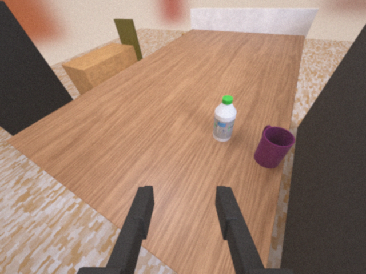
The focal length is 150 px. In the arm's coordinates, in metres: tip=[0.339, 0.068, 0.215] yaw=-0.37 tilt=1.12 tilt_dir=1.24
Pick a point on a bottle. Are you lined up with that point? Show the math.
Bottle: pixel (224, 119)
Where the gripper would land if lowered vertically: (192, 241)
Offset right in the picture ~ 0.107 m
Offset up in the picture ~ 0.293 m
Picture right, in the arm's axes = (cos(yaw), sin(yaw)) = (cos(-0.37), sin(-0.37)) = (0.932, -0.362)
Picture up, in the arm's axes = (-sin(yaw), cos(yaw)) = (0.362, 0.932)
Move = offset right * picture right + offset up * picture up = 0.107 * (0.932, -0.362) + 0.293 * (0.362, 0.932) = (0.206, 0.234) m
Goal = tip + move = (0.339, 0.068) + (0.206, 0.234) = (0.545, 0.302) m
Length of the move = sqrt(0.206**2 + 0.234**2) = 0.312 m
Lined up (within 0.02 m)? 0.312 >= 0.02, so no
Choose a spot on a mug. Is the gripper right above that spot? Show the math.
Mug: pixel (271, 151)
Where the gripper would land if lowered vertically: (192, 241)
Offset right in the picture ~ 0.213 m
Offset up in the picture ~ 0.188 m
Picture right, in the arm's axes = (cos(yaw), sin(yaw)) = (cos(-0.37), sin(-0.37)) = (0.932, -0.362)
Picture up, in the arm's axes = (-sin(yaw), cos(yaw)) = (0.362, 0.932)
Move = offset right * picture right + offset up * picture up = 0.213 * (0.932, -0.362) + 0.188 * (0.362, 0.932) = (0.267, 0.098) m
Goal = tip + move = (0.339, 0.068) + (0.267, 0.098) = (0.606, 0.166) m
Length of the move = sqrt(0.267**2 + 0.098**2) = 0.284 m
Lined up (within 0.02 m)? 0.284 >= 0.02, so no
